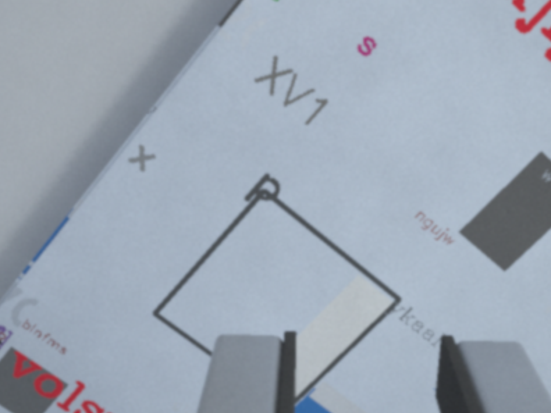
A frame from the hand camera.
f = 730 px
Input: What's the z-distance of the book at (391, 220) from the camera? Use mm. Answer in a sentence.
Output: In camera coordinates, the book at (391, 220) has a depth of 170 mm.
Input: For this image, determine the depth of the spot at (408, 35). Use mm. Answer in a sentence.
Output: The spot at (408, 35) sits 155 mm from the camera.
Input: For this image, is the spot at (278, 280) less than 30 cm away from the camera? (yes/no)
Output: Yes
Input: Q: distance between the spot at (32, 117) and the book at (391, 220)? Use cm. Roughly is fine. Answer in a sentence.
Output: The actual distance between the spot at (32, 117) and the book at (391, 220) is close to 9 cm.
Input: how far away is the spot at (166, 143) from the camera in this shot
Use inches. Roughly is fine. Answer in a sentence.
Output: Along the camera's viewing axis, the spot at (166, 143) is 7 in out.
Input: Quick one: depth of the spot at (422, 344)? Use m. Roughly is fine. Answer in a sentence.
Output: The camera is separated from the spot at (422, 344) by 0.18 m.
